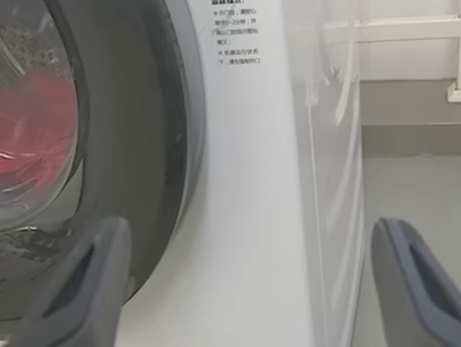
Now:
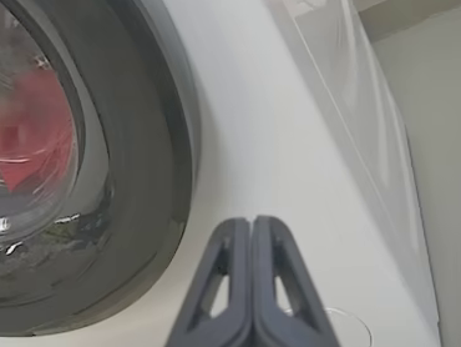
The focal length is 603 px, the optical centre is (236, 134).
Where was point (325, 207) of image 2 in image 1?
[272, 317]
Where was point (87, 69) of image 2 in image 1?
[111, 114]
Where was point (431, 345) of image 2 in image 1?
out of view
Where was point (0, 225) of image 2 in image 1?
out of view
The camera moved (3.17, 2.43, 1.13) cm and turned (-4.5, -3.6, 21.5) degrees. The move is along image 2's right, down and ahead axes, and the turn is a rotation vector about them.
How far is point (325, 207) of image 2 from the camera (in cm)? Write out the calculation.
Same point in image 1: (272, 317)
Lens distortion: small
Corrected for the turn = (272, 317) rotated by (4.5, 3.6, -21.5) degrees = (364, 236)
Disparity in x = 364 - 325 = 39 px
Pixels from centre = 364 - 236 = 128 px
Depth = (focal length * move right - pixels from centre * move ahead) / disparity = (603 * 3.17 - 128 * 1.13) / 39 = (1911.51 - 144.64) / 39 = 1766.87 / 39 = 45.3 cm
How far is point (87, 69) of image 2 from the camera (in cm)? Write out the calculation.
Same point in image 1: (111, 114)
Lens distortion: small
Corrected for the turn = (111, 114) rotated by (4.5, 3.6, -21.5) degrees = (142, 108)
Disparity in x = 142 - 87 = 55 px
Pixels from centre = 142 - 236 = -94 px
Depth = (focal length * move right - pixels from centre * move ahead) / disparity = (603 * 3.17 - (-94) * 1.13) / 55 = (1911.51 - (-106.22)) / 55 = 2017.73 / 55 = 36.7 cm
